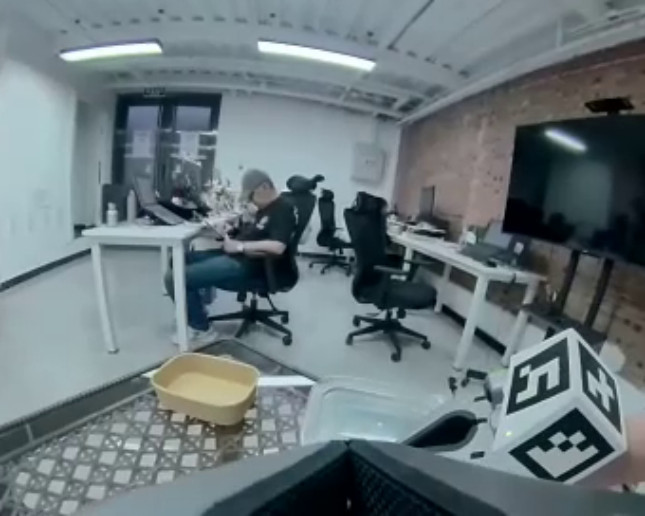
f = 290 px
In the comparison between pixel x=365, y=291 and pixel x=141, y=86, the closer to the camera is pixel x=365, y=291.
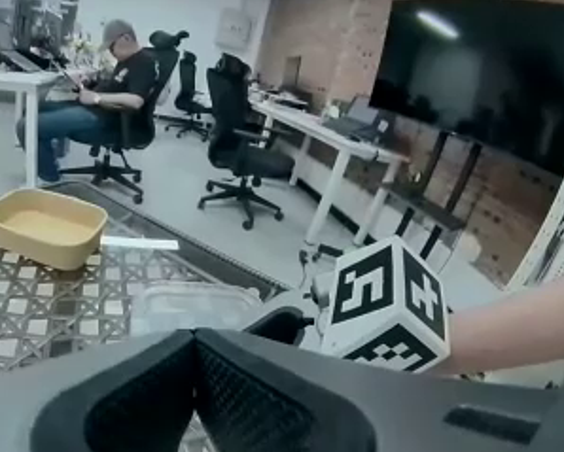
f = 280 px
In the comparison between pixel x=163, y=19 and pixel x=84, y=89, the closer to the camera is pixel x=84, y=89.
